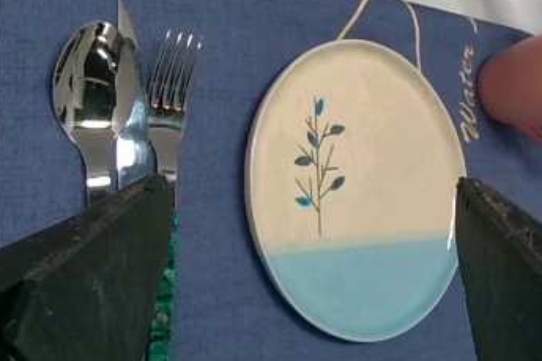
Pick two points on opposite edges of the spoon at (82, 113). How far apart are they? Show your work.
True size ≈ 3.6 cm
Edge pixels: (55, 113), (129, 113)
Size in the image = 129 − 55 = 74 px
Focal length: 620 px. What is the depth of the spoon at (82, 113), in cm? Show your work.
Distance = focal length × true size / size in the image = 620 × 3.6 / 74 = 30.2 cm
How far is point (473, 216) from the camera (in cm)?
13.0
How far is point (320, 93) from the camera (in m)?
0.422
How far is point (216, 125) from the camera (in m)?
0.369
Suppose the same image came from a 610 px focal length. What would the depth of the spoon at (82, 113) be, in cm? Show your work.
Distance = focal length × true size / size in the image = 610 × 3.6 / 74 = 29.7 cm
